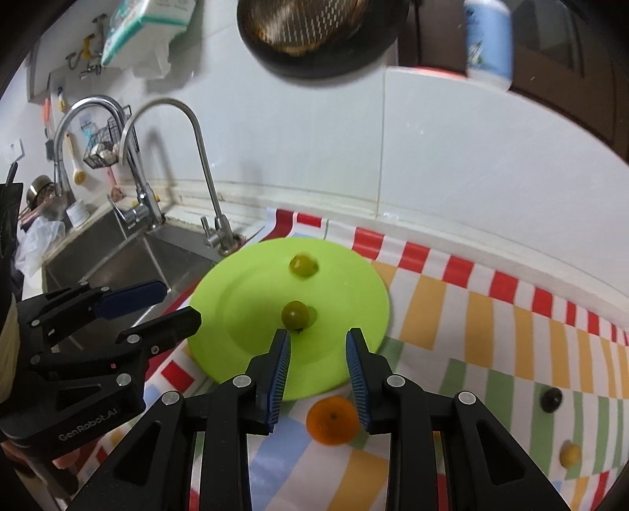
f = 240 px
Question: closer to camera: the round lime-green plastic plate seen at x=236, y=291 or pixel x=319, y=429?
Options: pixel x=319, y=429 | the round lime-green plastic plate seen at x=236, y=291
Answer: pixel x=319, y=429

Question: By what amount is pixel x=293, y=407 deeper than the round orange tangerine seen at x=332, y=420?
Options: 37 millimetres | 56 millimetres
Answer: 37 millimetres

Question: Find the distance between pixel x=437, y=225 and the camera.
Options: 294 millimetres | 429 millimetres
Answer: 294 millimetres

